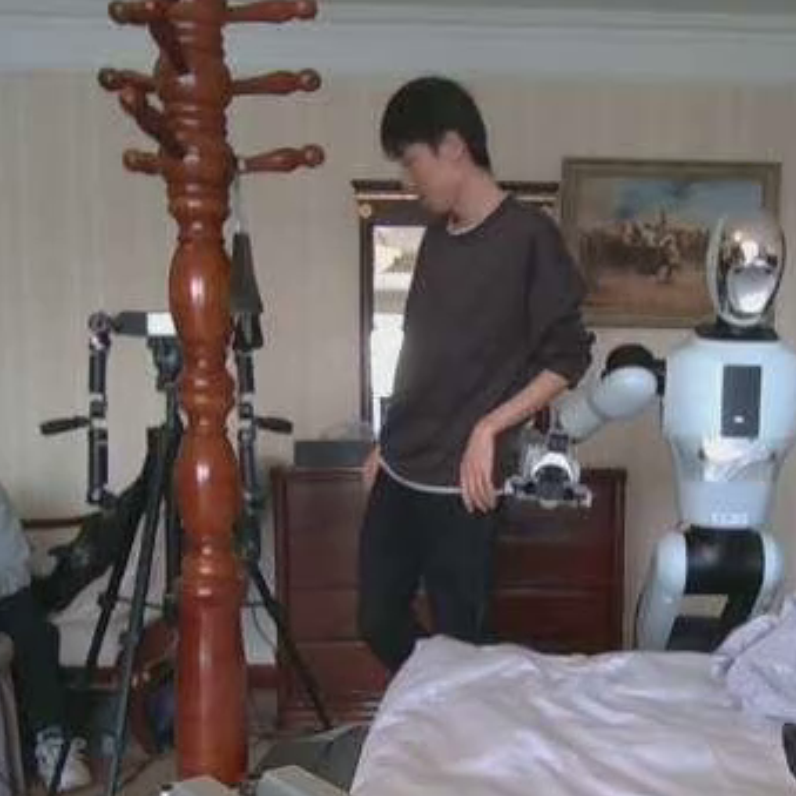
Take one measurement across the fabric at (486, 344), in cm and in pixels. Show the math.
Physical span ≈ 41.8 cm
Opposite edges: (404, 328), (588, 365)
Span in pixels = sqrt((588 - 404)^2 + (365 - 328)^2) = 188 px
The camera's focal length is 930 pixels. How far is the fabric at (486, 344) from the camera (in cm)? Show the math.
Distance from the camera = focal length * physical span / span in pixels = 930 * 41.8 / 188 = 206.8 cm
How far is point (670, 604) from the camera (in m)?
1.993
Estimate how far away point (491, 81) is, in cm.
336.5
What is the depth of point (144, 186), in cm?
336.9
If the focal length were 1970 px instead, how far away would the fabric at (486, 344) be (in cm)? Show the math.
Distance from the camera = focal length * physical span / span in pixels = 1970 * 41.8 / 188 = 438.0 cm
